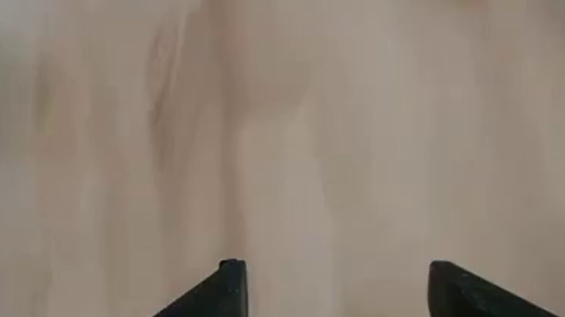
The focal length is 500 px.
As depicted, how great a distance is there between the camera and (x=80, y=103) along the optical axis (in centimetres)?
31.7

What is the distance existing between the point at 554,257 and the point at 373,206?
0.242 ft

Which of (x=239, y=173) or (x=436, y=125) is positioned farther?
(x=239, y=173)

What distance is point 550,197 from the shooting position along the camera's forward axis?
0.613 feet

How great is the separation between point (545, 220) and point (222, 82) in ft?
0.56

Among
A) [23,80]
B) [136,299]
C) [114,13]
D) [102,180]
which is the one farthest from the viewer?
[23,80]

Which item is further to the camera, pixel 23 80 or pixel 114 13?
pixel 23 80

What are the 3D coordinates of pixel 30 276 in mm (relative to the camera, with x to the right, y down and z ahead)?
(-151, 71, 299)

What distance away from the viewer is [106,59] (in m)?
0.32

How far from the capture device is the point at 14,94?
0.35m

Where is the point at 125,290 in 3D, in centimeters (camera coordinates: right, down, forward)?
(-8.4, 7.0, 26.5)

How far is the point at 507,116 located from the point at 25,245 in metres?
0.28

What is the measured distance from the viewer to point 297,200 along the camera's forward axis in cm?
23.4

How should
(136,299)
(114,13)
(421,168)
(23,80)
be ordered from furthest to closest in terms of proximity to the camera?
(23,80) > (114,13) > (136,299) > (421,168)

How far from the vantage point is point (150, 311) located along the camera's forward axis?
255mm

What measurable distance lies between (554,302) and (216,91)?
0.19m

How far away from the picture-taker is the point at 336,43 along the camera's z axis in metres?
0.25

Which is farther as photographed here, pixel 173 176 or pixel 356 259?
pixel 173 176

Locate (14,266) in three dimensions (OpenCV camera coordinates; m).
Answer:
(-0.164, 0.067, 0.307)

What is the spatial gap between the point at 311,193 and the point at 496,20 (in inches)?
4.31

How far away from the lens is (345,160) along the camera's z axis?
8.99 inches

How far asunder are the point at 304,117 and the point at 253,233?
0.199ft

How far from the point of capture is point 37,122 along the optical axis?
1.088 feet
